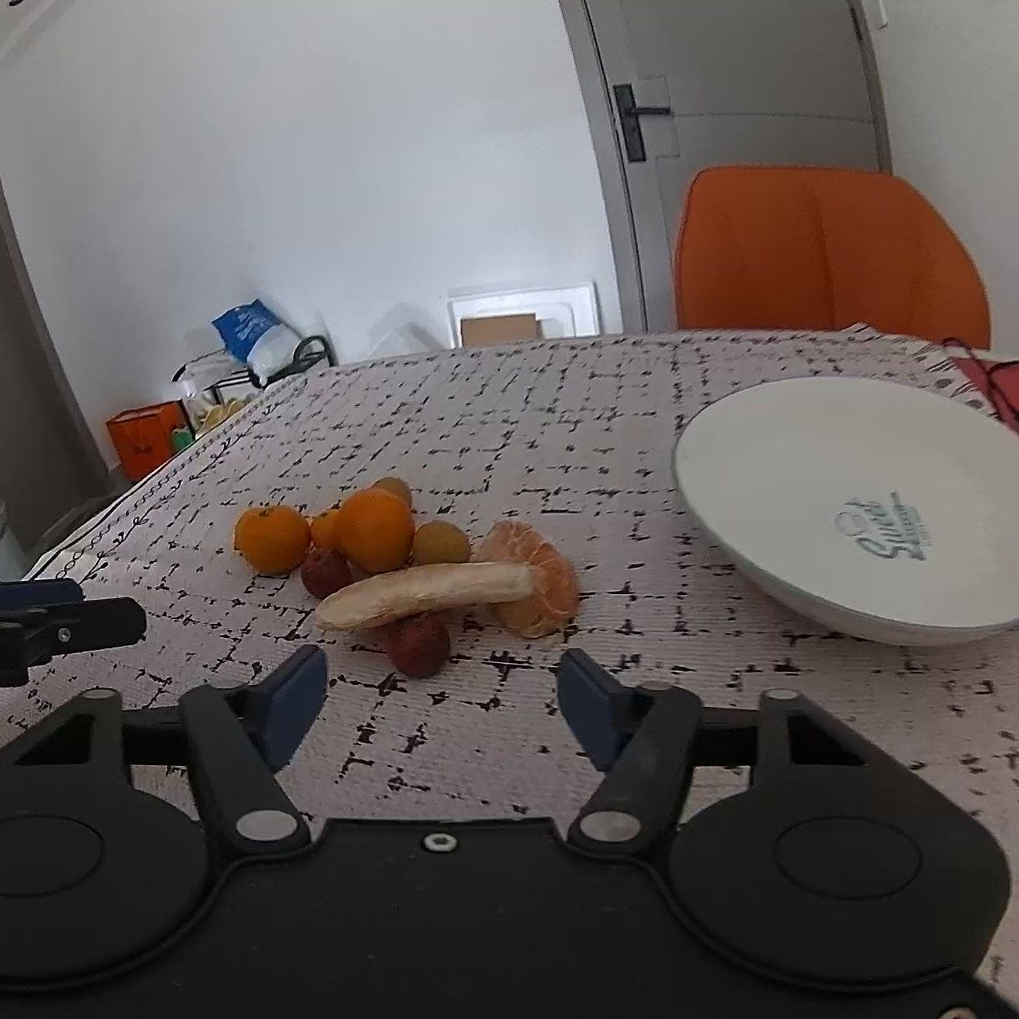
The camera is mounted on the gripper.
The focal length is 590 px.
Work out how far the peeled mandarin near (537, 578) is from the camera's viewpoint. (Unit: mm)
about 227 millimeters
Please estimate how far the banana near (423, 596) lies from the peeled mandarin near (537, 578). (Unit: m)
about 0.045 meters
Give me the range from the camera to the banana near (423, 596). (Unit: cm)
about 22.3 centimeters
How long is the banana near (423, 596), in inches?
about 3.6 inches
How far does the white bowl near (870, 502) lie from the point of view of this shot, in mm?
about 230 millimeters
